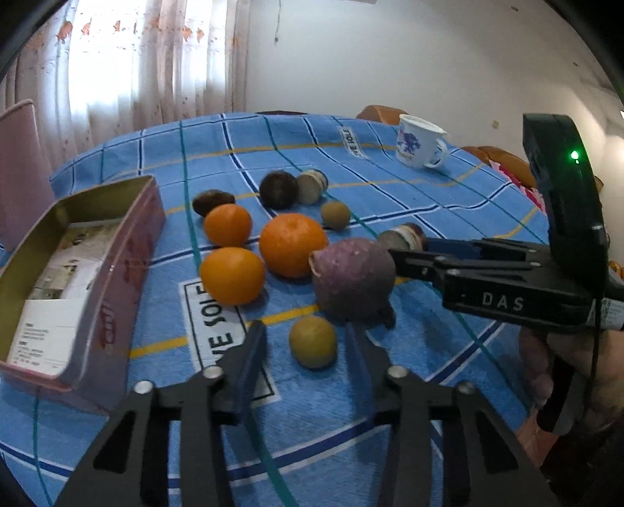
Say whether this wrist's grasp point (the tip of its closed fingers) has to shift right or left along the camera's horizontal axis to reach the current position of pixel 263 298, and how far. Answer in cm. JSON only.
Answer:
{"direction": "left", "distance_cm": 2.7}

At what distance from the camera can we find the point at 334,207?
0.208 meters

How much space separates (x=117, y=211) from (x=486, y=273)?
311 millimetres

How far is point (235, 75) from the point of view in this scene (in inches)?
63.98

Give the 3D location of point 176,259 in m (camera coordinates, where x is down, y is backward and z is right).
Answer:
(-0.005, -0.168, -0.101)

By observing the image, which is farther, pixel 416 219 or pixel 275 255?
pixel 416 219

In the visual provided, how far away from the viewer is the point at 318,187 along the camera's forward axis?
0.763ft

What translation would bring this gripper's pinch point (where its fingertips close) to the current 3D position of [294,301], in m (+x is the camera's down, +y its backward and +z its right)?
(-0.013, -0.020, -0.006)

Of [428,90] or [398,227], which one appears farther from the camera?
[428,90]

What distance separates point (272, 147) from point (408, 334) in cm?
36.1

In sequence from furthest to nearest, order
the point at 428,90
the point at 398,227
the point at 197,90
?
the point at 428,90 → the point at 197,90 → the point at 398,227

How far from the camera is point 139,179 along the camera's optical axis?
178 mm

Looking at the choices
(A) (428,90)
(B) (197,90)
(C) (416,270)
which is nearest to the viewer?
(C) (416,270)

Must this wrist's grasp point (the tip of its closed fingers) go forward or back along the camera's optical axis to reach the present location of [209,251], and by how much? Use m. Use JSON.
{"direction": "forward", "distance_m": 0.046}

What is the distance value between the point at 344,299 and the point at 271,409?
0.067 meters

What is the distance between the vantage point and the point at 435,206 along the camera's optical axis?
27.5cm

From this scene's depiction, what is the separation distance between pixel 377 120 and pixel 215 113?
133.6cm

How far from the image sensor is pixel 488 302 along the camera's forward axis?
3.23 inches

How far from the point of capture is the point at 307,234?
0.153 m

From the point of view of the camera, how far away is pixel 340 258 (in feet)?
0.407

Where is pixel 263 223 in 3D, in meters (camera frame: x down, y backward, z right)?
(-0.039, -0.211, -0.037)

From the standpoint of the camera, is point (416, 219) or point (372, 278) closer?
point (372, 278)

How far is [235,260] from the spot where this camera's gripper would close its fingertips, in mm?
55

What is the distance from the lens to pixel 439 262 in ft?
0.382

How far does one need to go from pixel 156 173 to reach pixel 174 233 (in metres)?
0.179

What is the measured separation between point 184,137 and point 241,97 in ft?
7.077

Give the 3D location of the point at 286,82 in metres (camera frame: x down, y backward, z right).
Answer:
(-1.883, -1.898, -0.196)
